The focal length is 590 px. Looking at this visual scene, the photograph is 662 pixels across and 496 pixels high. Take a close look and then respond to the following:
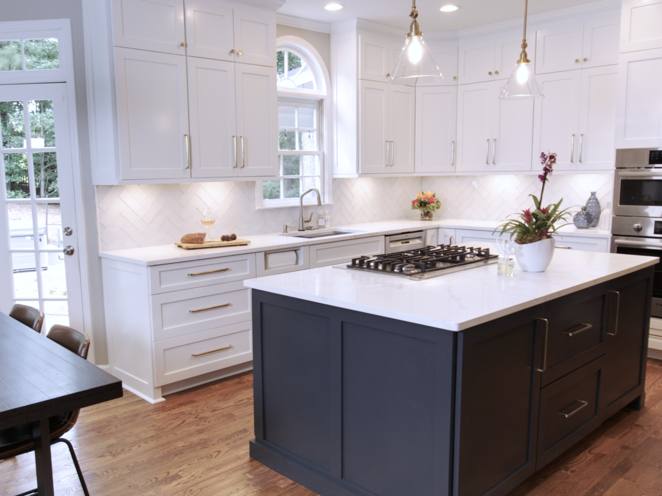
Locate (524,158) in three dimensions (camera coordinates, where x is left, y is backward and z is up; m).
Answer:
(-1.70, -5.52, 0.79)

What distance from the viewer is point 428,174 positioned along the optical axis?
5.93m

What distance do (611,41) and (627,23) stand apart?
0.47 metres

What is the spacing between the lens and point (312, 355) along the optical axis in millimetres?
2553

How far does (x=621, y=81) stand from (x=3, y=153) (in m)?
4.37

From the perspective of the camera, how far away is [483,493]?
7.72ft

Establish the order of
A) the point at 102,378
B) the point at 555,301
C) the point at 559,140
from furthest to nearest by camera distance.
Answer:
the point at 559,140
the point at 555,301
the point at 102,378

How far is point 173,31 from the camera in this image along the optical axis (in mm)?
3846

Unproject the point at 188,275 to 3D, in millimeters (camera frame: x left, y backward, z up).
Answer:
(937, -3733, -178)

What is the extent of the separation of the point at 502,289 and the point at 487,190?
3.66 meters

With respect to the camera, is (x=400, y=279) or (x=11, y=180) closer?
(x=400, y=279)

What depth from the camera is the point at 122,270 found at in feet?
12.3

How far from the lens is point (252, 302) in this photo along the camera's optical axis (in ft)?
9.04

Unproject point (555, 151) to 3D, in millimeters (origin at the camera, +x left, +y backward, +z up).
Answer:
(-1885, -5304, 821)

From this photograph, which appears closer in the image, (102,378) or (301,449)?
(102,378)

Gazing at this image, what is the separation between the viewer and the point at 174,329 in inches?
145

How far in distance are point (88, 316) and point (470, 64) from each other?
13.6 ft

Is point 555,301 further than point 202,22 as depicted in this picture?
No

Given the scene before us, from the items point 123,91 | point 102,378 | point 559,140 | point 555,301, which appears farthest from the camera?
point 559,140

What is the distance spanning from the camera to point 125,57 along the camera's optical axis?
3620 mm

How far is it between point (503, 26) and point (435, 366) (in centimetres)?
431

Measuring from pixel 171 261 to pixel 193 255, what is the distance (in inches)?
7.0

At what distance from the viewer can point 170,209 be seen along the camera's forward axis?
4.28 m
